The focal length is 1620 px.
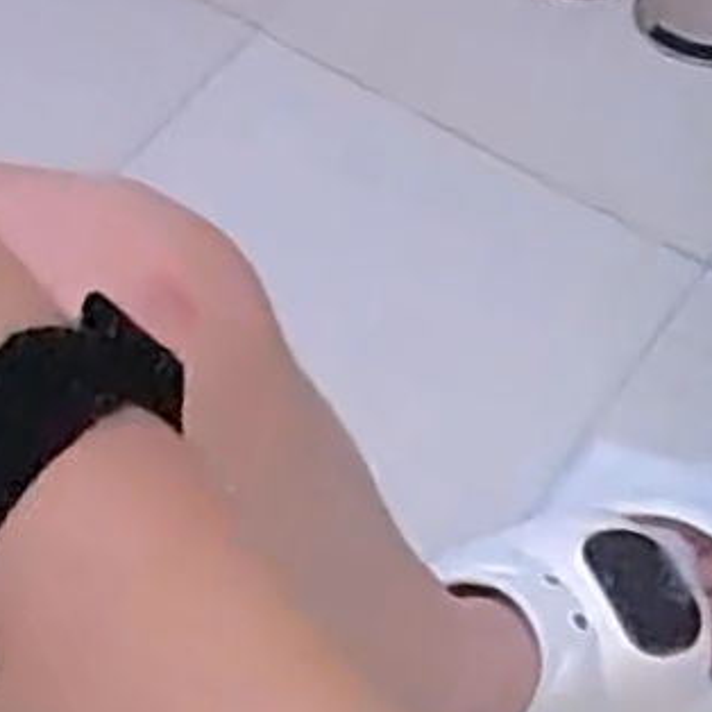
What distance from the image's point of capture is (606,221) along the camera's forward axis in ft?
2.942

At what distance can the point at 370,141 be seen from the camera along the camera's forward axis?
37.50 inches

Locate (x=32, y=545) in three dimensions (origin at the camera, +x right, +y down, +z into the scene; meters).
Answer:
(-0.047, 0.027, 0.233)

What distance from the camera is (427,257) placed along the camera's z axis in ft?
3.188

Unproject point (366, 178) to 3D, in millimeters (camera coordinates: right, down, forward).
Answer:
(6, -105, 968)

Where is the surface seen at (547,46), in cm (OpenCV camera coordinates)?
(11.1, -17.9, 95.1)

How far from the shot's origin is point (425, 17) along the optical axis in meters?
0.965

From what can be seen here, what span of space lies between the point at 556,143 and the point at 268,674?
0.717 m

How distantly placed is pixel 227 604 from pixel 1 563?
33 mm

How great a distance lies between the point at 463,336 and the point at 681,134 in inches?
6.87

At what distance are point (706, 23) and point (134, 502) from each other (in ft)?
2.532

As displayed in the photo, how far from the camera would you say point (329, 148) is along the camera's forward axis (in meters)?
0.963

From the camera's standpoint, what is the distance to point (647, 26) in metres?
0.952

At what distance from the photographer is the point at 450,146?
92.9 centimetres

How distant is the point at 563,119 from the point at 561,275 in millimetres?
88

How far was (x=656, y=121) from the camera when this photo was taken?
925 millimetres

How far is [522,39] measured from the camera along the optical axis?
954 millimetres

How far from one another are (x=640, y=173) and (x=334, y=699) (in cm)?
70.9
